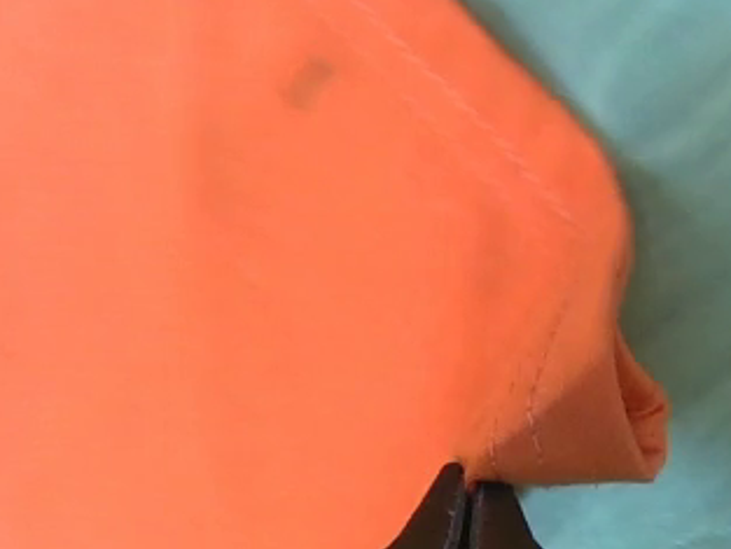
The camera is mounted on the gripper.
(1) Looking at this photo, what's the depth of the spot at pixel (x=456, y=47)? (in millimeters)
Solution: Around 150 mm.
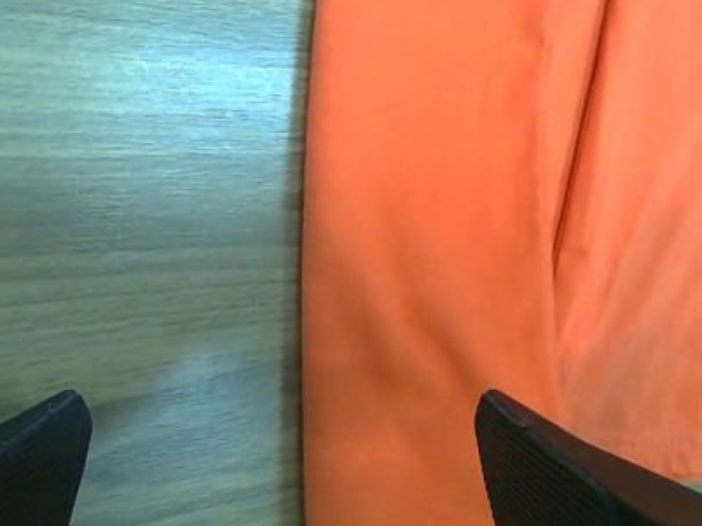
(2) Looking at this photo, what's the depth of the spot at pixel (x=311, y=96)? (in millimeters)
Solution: Around 195 mm.
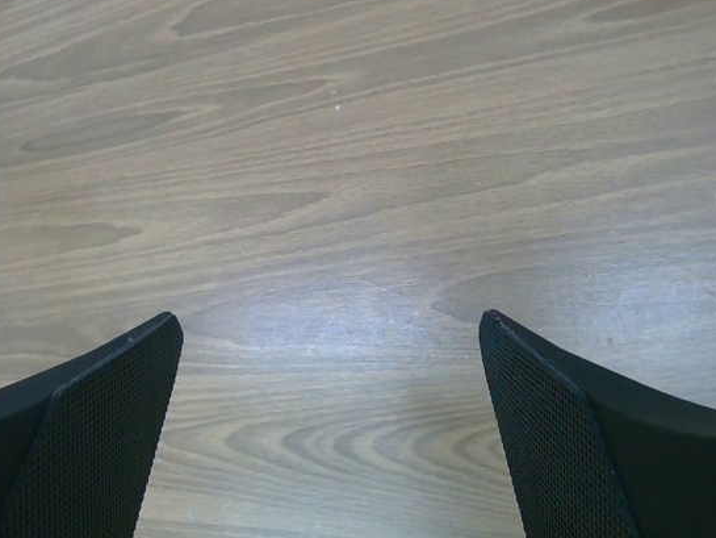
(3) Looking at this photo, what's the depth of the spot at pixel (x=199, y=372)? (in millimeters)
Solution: Around 298 mm.
